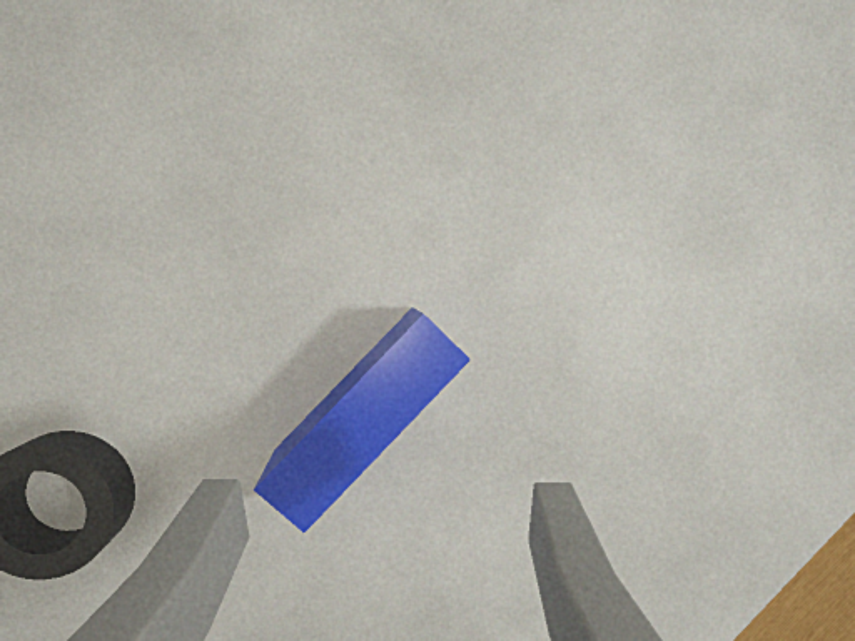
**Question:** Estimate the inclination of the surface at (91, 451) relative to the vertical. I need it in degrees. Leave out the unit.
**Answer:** 1

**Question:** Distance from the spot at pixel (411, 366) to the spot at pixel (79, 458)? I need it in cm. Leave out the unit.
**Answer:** 13.0

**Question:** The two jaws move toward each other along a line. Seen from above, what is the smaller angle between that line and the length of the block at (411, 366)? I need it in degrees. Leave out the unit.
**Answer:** 46

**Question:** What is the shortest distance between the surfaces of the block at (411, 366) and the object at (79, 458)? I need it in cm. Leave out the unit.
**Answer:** 5.8

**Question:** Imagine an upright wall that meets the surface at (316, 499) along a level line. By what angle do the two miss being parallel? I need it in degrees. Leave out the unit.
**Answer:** 90

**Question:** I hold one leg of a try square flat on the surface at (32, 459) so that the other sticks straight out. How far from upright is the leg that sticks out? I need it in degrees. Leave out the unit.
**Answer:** 0

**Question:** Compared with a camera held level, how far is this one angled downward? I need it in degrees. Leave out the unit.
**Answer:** 82

